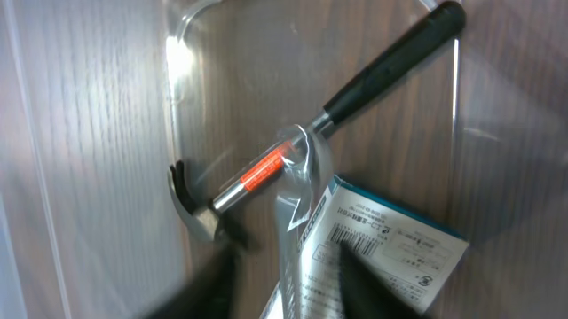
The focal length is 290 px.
The along-axis distance from the fingertips to the box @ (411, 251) works out to 0.045 metres.
The left-right offset of the box with respect to the end effector is 0.068 metres right.
